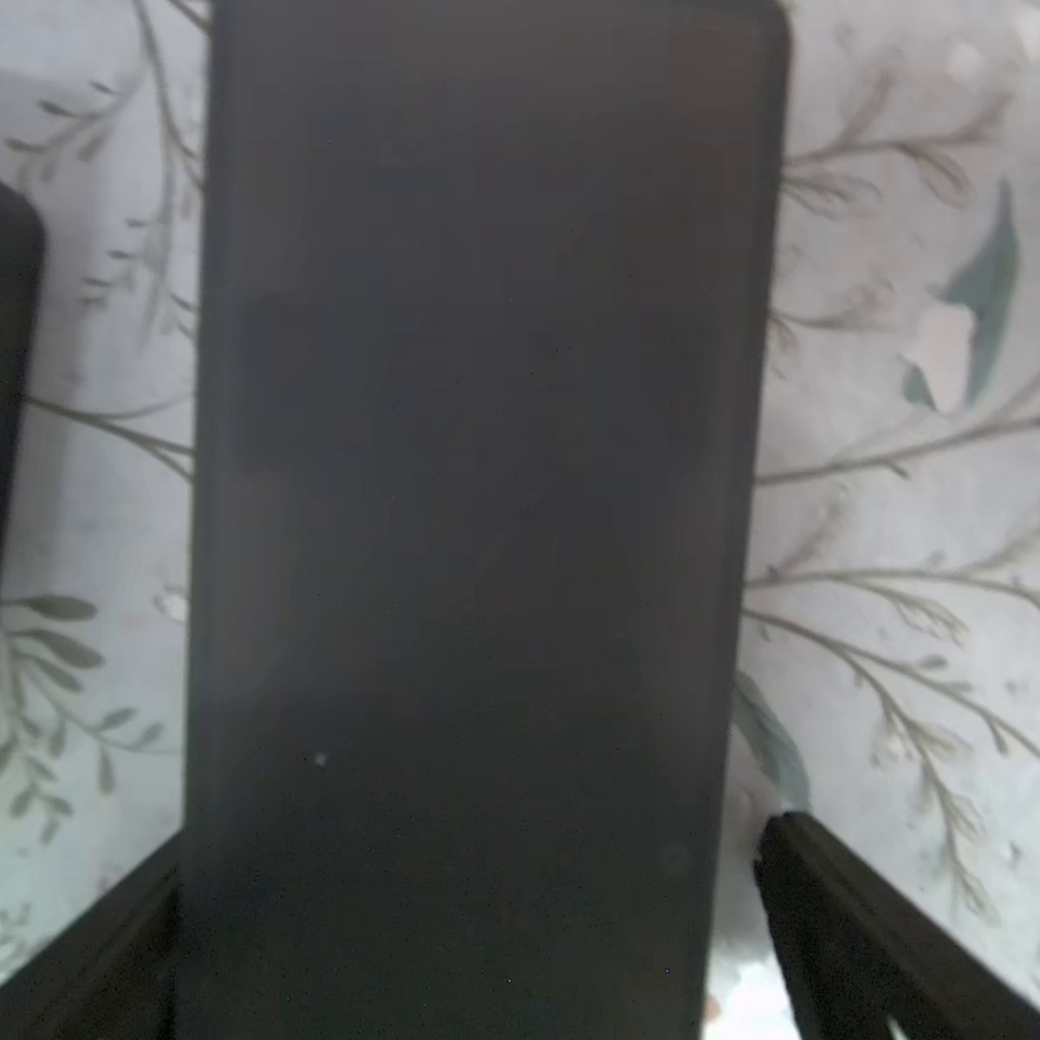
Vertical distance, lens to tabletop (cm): 9.1
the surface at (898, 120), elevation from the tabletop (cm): 0.0
